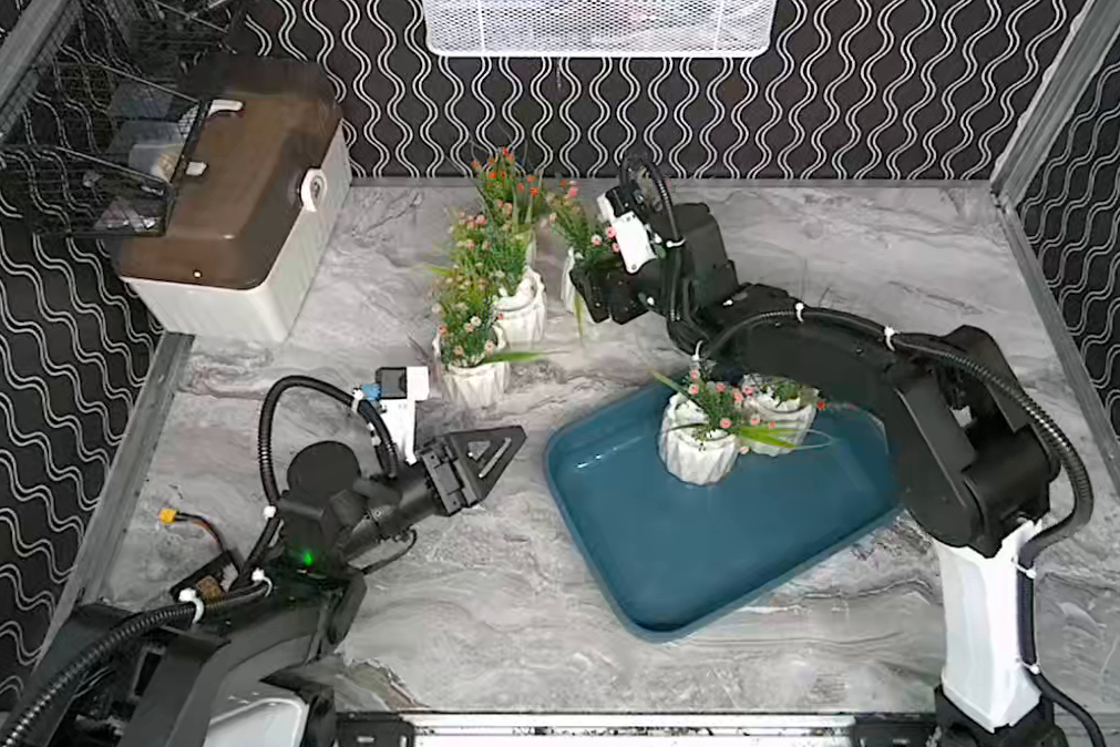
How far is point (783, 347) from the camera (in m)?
0.674
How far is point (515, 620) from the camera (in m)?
0.844
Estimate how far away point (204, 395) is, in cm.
100.4
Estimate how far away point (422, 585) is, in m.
0.867
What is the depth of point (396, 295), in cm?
109.7
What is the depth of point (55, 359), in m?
0.880
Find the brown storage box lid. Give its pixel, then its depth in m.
(278, 116), 1.011 m
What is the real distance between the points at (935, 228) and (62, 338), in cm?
111.6
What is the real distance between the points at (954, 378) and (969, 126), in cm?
72.1
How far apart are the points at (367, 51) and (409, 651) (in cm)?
73.9
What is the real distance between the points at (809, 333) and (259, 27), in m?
0.803
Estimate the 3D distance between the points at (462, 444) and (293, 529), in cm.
15.7
